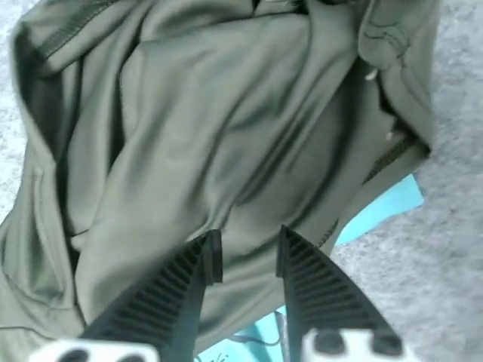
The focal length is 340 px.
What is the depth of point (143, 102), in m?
0.123
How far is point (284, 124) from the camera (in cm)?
13.3
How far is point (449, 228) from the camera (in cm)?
18.9
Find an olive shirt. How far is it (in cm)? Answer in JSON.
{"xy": [189, 128], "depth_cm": 12.8}
